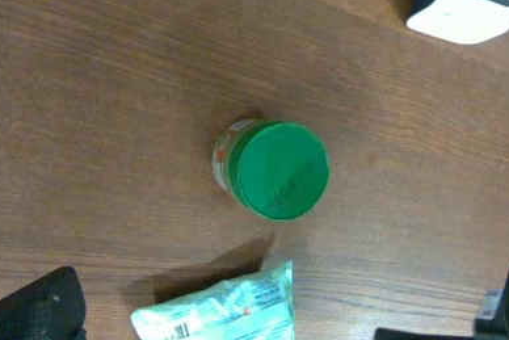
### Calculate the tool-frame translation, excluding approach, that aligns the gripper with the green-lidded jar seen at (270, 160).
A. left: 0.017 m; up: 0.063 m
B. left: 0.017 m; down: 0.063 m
B.

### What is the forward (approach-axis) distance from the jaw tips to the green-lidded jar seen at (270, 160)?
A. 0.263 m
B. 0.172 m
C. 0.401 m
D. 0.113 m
B.

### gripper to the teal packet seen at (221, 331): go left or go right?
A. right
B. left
B.

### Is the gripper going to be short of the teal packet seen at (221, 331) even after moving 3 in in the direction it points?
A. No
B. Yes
B.

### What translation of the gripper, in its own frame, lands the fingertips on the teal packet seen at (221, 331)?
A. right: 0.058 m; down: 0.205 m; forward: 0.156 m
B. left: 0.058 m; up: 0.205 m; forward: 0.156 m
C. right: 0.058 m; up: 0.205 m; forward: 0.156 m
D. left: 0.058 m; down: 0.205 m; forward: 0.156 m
D.

